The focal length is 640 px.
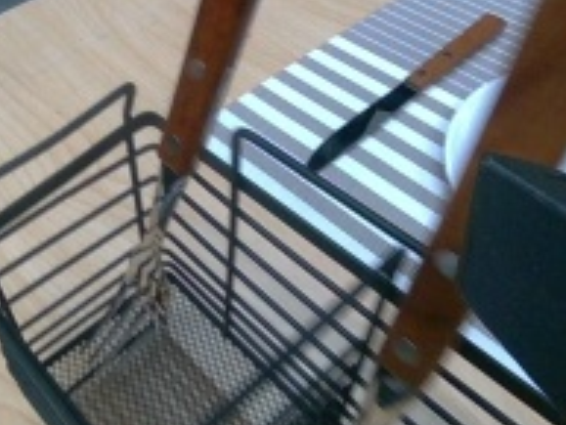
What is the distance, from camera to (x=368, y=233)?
34.9 centimetres

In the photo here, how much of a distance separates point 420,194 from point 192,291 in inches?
5.65

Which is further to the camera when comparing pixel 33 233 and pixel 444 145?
pixel 444 145

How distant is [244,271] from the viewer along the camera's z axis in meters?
0.329

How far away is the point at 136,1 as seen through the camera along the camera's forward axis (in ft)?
1.578

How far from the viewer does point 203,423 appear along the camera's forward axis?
0.271 m

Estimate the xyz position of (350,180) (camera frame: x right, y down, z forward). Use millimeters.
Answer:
(36, -19, 373)

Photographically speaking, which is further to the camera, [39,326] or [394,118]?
[394,118]

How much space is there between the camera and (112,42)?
0.445 metres

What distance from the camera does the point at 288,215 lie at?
0.739ft

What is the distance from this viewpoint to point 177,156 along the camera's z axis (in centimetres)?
19.4

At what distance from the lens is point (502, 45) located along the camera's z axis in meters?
0.465

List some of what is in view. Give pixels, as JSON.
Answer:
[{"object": "basket", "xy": [168, 291]}]

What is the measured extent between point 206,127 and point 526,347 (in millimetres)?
120

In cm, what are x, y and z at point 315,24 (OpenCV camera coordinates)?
(2.3, -13.8, 47.3)

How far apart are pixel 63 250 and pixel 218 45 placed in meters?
0.199

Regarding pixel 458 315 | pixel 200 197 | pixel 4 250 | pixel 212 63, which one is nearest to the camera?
pixel 458 315

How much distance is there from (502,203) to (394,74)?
1.185 feet
